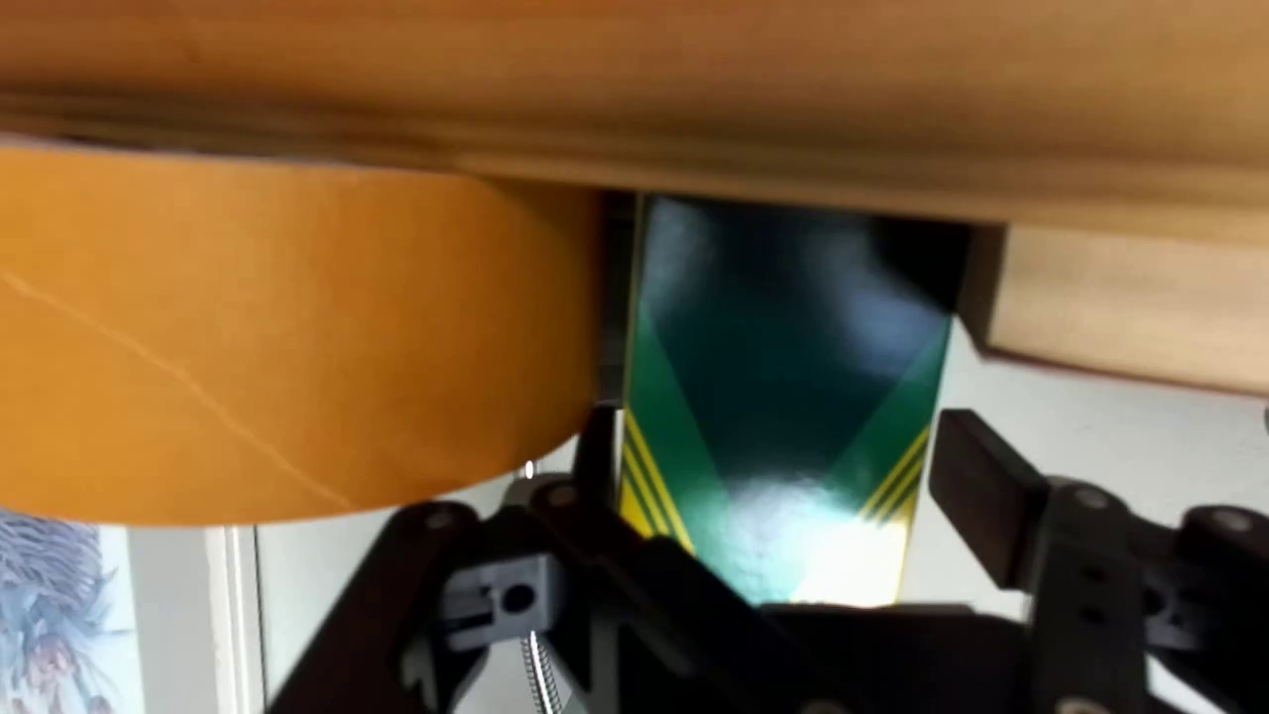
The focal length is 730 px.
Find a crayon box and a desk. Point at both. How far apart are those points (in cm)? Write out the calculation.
Crayon box: pixel (783, 368), depth ~ 13.0 cm
Desk: pixel (635, 90), depth ~ 7.6 cm
Offset across the image ~ 4.0 cm
Depth offset = 13.0 - 7.6 = 5.4 cm
Straight-line distance = sqrt(offset across the image**2 + depth offset**2) = sqrt(4.0**2 + 5.4**2) = 6.7 cm
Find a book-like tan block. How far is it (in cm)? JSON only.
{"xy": [1130, 301], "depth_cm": 9.0}
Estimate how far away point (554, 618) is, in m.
0.119
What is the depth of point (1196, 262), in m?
0.086
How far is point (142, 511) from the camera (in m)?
0.096
